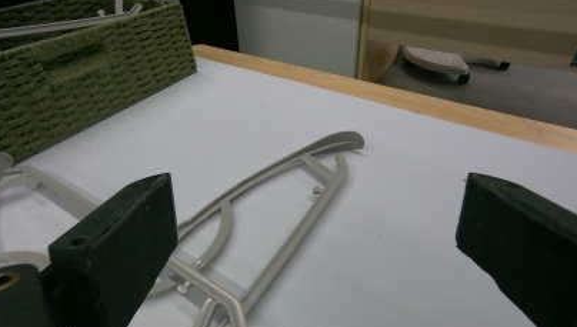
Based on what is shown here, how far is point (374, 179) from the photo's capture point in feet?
1.093

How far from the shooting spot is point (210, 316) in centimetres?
22.8

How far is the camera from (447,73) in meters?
1.795

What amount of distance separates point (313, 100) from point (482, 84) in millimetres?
1615

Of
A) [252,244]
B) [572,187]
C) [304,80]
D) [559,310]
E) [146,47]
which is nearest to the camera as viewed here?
[559,310]

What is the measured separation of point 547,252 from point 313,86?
0.457 metres

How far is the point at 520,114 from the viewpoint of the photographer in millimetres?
1445

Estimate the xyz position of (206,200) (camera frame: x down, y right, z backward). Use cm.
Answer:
(3.9, -8.5, -32.1)

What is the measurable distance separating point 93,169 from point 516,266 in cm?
41.3

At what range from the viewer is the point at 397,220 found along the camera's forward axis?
0.290 m

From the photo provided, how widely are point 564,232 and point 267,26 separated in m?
1.735

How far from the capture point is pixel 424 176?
13.11 inches

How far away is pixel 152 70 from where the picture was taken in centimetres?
49.7

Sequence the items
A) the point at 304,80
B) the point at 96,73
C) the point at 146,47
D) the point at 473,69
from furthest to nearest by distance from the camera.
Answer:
1. the point at 473,69
2. the point at 304,80
3. the point at 146,47
4. the point at 96,73

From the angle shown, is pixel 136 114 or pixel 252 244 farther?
pixel 136 114

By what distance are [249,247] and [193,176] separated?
12.2cm

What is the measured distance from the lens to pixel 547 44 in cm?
109.6

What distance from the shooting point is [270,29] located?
1632mm

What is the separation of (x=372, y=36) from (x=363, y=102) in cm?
112.3

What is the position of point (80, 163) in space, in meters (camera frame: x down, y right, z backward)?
(0.000, -0.256, -0.378)

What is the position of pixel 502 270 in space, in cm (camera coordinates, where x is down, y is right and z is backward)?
(2.7, 5.4, -7.8)

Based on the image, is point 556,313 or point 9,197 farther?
point 9,197
